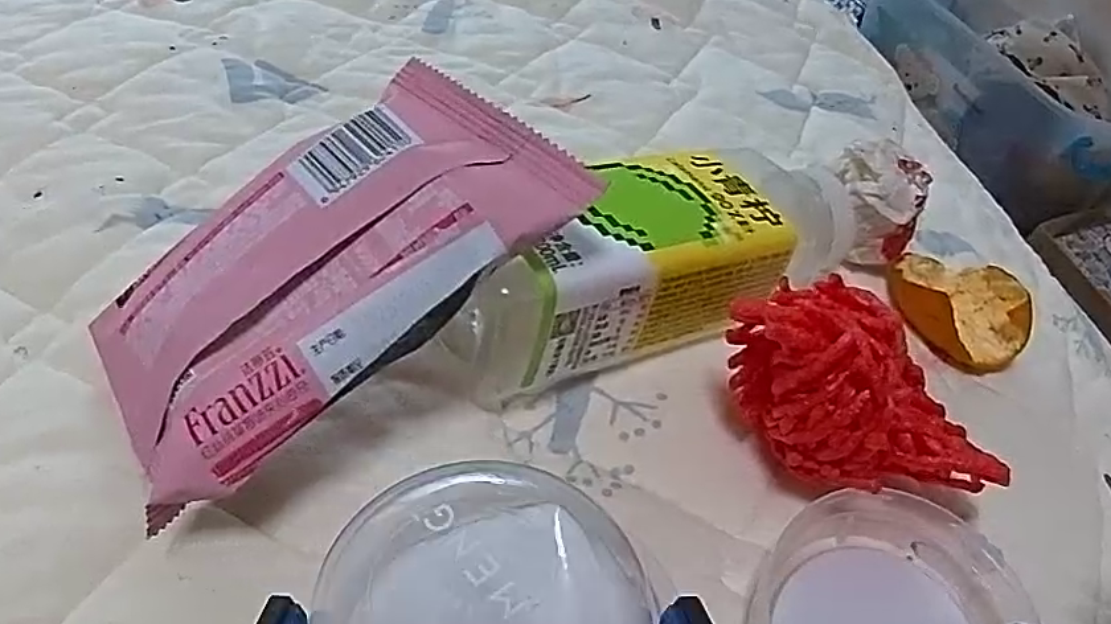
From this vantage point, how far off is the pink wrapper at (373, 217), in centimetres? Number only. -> 19
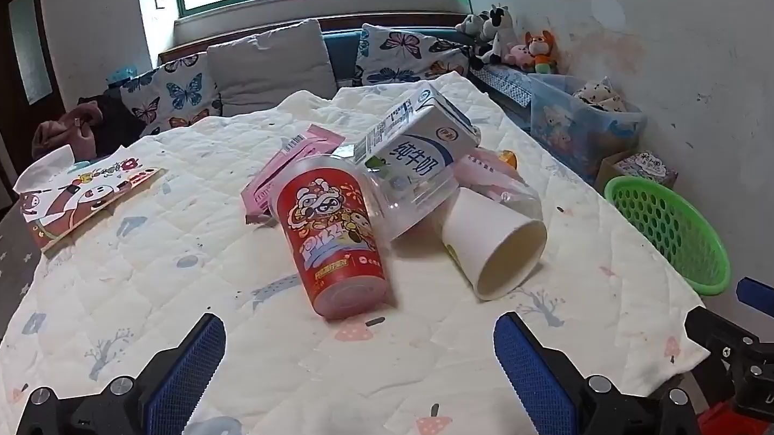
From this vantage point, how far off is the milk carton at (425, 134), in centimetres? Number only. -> 27
